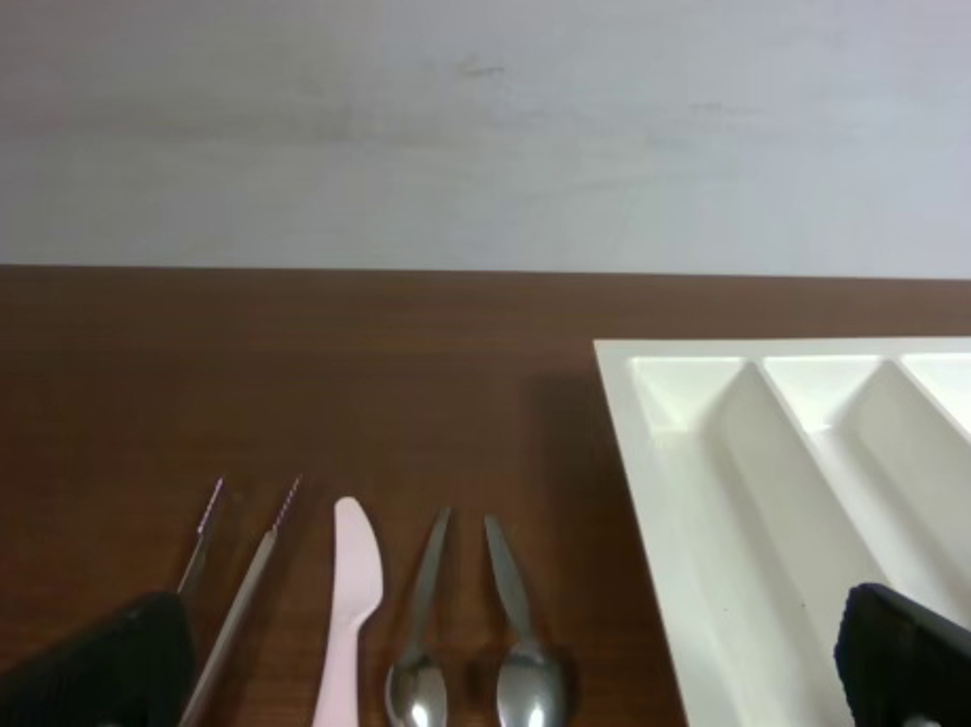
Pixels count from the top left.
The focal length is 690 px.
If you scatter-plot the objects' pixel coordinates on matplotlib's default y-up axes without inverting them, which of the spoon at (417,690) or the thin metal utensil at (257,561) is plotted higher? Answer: the spoon
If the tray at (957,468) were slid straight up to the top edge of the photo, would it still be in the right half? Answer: yes
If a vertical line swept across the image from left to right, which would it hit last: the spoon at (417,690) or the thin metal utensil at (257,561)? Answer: the spoon
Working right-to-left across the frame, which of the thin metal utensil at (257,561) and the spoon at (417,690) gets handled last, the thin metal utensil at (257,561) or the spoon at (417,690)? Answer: the thin metal utensil
